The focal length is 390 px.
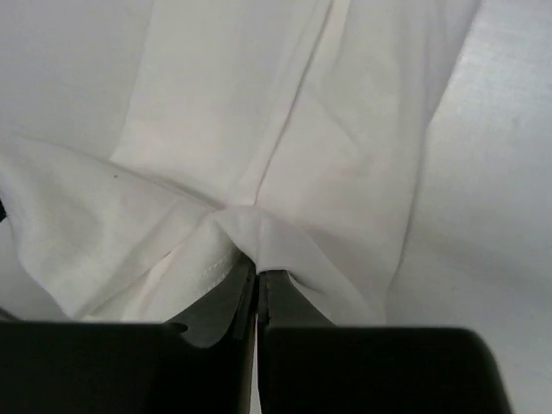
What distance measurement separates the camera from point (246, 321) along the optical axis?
0.080m

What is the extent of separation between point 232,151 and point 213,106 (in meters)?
0.032

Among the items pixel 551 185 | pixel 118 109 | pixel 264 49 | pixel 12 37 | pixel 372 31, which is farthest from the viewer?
pixel 12 37

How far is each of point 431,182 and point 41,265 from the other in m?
0.193

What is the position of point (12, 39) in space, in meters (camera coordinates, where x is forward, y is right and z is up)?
(0.311, -0.212, 0.134)

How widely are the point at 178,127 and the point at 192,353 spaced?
0.240 m

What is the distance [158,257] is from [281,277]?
0.281ft

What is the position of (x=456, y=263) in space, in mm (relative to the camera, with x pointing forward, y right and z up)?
(213, 101, -32)

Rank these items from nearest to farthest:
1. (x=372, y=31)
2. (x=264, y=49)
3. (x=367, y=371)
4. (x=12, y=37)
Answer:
1. (x=367, y=371)
2. (x=372, y=31)
3. (x=264, y=49)
4. (x=12, y=37)

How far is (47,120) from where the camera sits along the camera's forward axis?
309 millimetres

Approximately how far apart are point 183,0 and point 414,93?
0.519ft

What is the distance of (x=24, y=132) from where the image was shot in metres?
0.321

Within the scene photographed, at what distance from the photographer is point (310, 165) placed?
0.772 feet

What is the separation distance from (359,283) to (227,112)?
0.135 metres

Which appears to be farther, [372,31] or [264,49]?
[264,49]

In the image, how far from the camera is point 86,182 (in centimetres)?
16.6

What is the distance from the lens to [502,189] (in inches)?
7.87

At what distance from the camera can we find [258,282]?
0.109 meters

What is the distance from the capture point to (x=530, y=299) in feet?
0.662

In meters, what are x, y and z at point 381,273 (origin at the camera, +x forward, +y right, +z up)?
(0.226, 0.063, -0.039)

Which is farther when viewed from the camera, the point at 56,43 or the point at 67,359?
the point at 56,43

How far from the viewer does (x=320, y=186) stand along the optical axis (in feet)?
0.769

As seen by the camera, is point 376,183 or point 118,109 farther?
point 118,109
